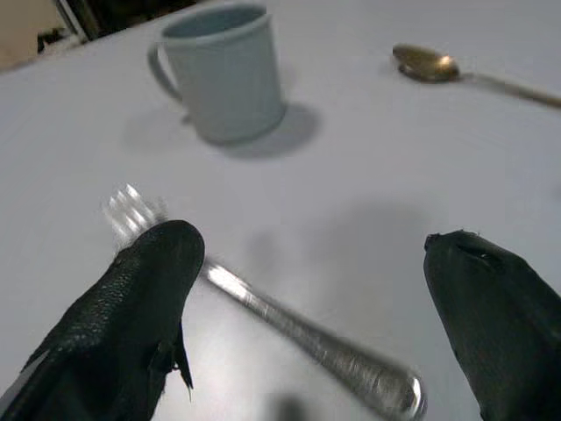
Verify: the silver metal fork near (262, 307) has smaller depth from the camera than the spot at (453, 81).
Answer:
yes
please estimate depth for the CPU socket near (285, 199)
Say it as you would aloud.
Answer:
not visible
